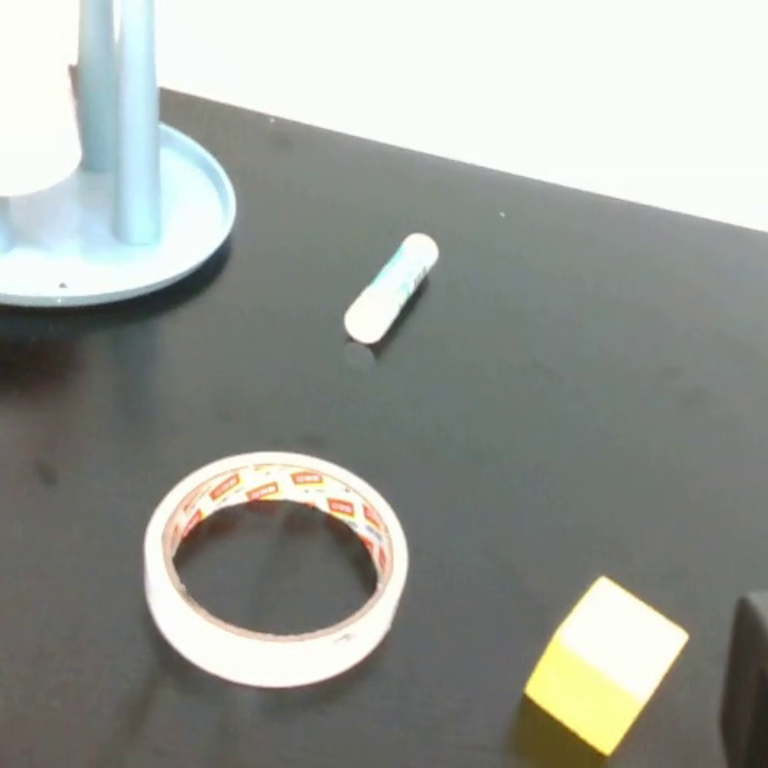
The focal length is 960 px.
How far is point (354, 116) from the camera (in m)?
0.611
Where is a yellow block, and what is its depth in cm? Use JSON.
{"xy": [607, 663], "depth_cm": 30.3}
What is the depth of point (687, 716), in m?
0.336
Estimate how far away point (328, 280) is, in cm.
48.7
